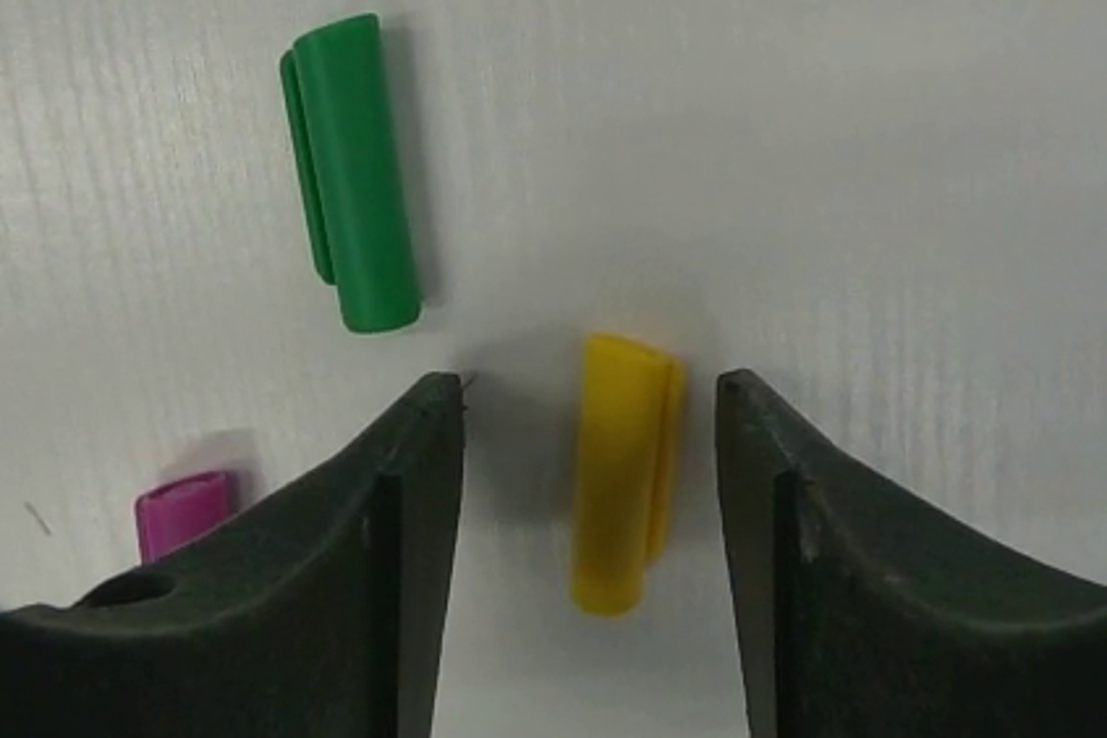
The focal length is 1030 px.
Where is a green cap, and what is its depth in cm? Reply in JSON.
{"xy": [349, 174], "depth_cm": 13.5}
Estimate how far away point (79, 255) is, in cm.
14.6
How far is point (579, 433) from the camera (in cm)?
15.3
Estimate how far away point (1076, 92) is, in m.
0.14
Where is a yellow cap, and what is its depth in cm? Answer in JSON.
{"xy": [626, 467], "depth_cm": 14.8}
